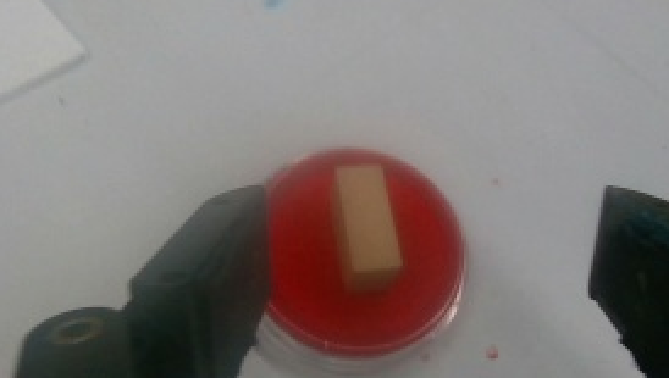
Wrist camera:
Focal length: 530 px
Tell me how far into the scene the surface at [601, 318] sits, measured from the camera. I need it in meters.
Depth: 0.197 m.
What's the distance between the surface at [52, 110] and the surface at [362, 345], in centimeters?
The distance is about 14.4 cm.
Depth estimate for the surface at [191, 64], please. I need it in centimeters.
22.7 cm from the camera.
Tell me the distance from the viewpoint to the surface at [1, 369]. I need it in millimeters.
That's 166 mm.
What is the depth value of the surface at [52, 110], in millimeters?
Its depth is about 209 mm.
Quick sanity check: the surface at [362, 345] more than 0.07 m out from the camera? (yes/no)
Yes
